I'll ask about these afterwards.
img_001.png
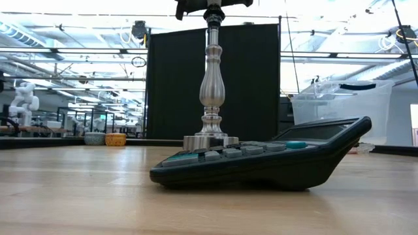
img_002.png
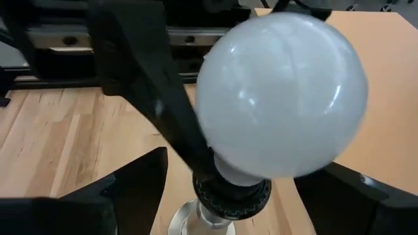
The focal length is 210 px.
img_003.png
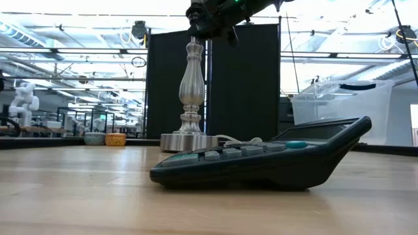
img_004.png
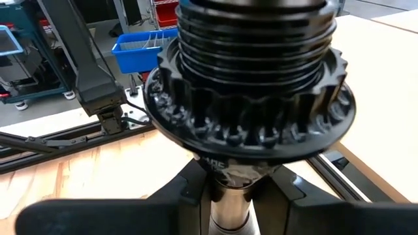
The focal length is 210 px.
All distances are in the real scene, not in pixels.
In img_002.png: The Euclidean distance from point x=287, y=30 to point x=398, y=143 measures 69.4 cm.
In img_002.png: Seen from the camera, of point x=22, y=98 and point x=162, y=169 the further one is point x=22, y=98.
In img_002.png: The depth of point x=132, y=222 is 6.9 cm.
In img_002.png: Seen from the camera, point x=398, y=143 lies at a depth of 56.1 cm.
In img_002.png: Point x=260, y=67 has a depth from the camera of 6.9 cm.
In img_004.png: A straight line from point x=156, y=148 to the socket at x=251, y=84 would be 45.4 cm long.
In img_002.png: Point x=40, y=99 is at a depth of 56.7 cm.
